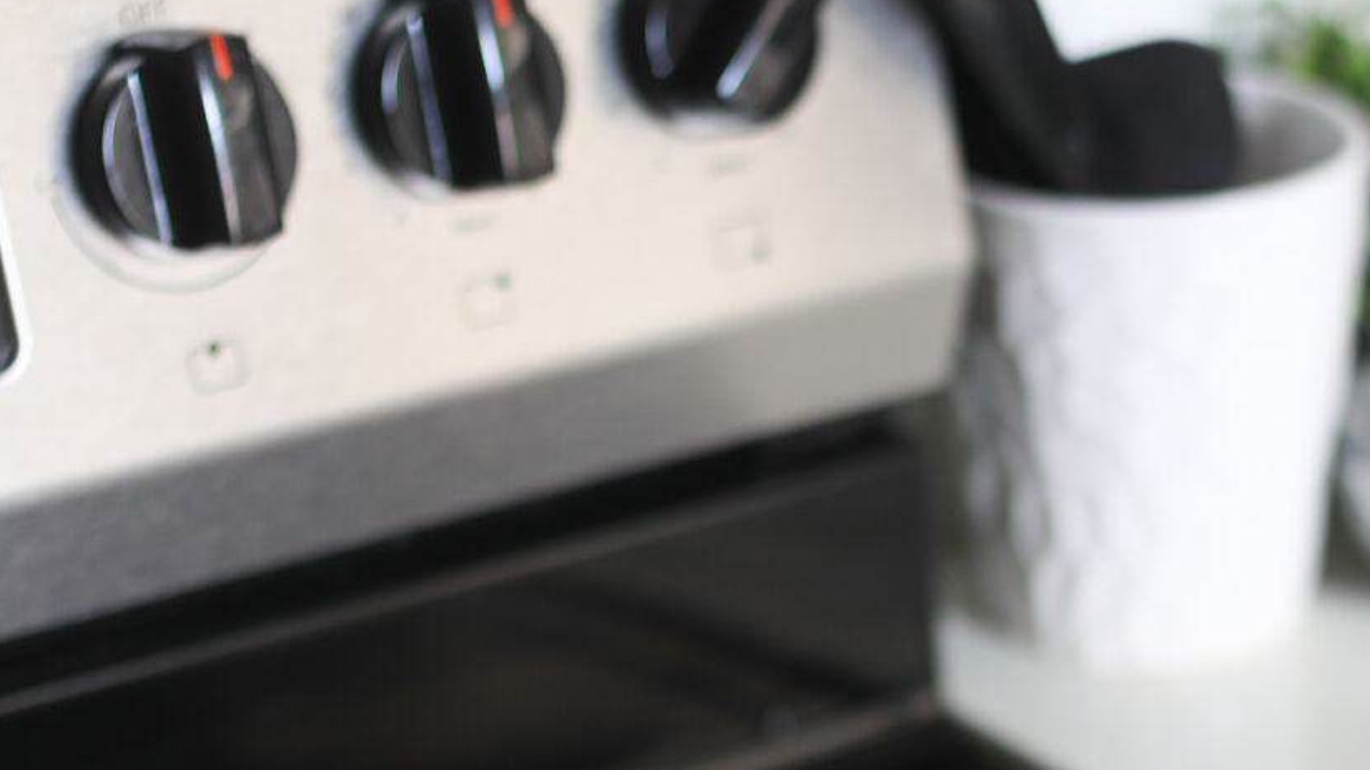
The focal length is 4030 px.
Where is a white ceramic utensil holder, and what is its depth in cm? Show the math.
Location: (1164, 394)
Opposite edges: (1069, 659), (1279, 77)
Size in pixels = √((1279 - 1069)² + (659 - 77)²) = 619 px
True size ≈ 15.2 cm
Distance = focal length · true size / size in pixels = 4030 · 15.2 / 619 = 99.0 cm
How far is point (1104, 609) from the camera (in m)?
1.02
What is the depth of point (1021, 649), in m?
1.04
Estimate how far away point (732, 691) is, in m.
0.95
